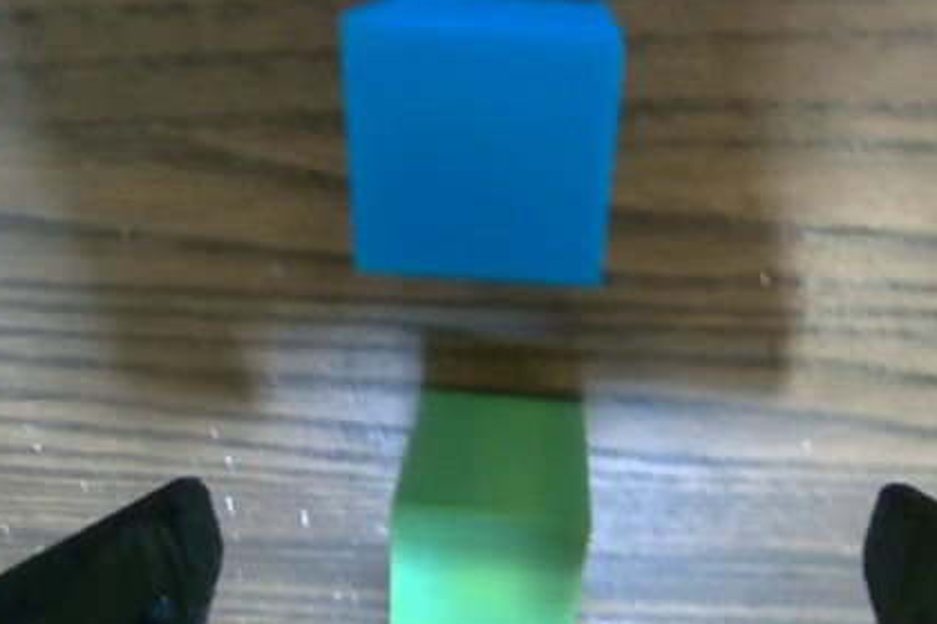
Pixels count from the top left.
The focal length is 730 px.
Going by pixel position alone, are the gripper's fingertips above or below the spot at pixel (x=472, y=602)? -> above
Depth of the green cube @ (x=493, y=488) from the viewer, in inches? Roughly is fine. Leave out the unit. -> 4
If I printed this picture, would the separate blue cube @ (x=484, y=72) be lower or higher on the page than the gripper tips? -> higher
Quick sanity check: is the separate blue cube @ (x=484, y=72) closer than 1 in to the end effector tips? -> no
